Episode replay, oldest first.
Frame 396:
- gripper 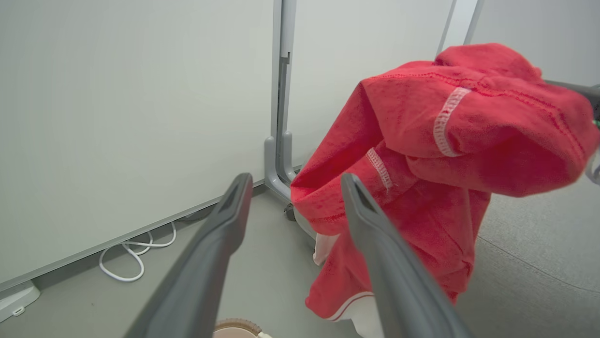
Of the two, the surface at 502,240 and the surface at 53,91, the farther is the surface at 53,91.
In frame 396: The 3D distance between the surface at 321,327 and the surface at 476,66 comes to 22 inches.
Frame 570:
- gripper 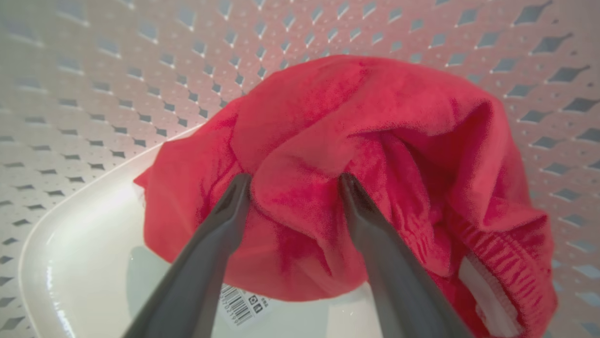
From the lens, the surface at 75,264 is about 6 inches away.
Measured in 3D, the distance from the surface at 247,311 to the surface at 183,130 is 5 inches.
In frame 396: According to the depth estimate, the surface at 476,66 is 5 inches from the camera.
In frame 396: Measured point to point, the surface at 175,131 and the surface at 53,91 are 9 inches apart.
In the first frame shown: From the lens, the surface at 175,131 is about 23 inches away.
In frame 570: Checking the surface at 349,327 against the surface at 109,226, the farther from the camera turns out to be the surface at 349,327.
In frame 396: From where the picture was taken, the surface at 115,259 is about 24 inches away.
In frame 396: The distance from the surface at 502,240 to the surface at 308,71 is 26 inches.
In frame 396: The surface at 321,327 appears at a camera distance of 21 inches.
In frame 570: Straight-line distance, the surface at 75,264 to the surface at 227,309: 4 inches.
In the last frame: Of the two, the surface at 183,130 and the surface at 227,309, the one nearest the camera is the surface at 183,130.
